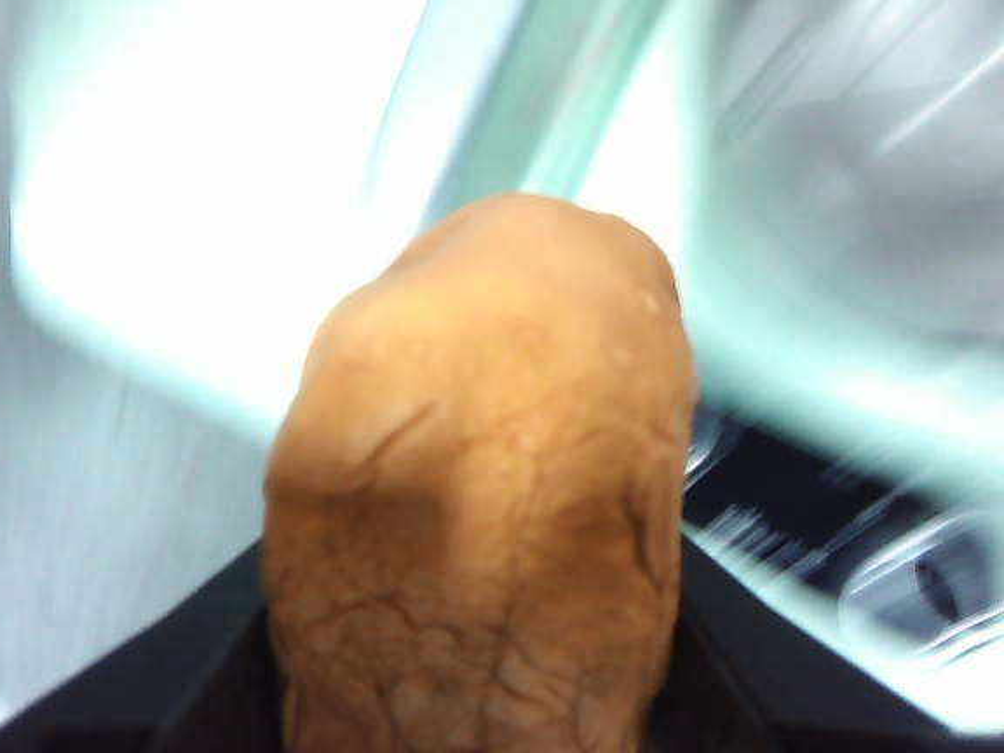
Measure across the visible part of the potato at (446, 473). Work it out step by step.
True span ≈ 4.4 cm
Edge pixels: (267, 473), (682, 473)
Span in pixels = 682 - 267 = 415 px
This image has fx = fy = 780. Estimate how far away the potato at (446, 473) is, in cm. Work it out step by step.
Distance from the camera = focal length × true span / span in pixels = 780 × 4.4 / 415 = 8.3 cm
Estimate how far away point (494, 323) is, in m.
0.08
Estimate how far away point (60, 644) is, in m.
0.36
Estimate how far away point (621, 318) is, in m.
0.08
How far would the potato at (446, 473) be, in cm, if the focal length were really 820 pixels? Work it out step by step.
Distance from the camera = focal length × true span / span in pixels = 820 × 4.4 / 415 = 8.7 cm
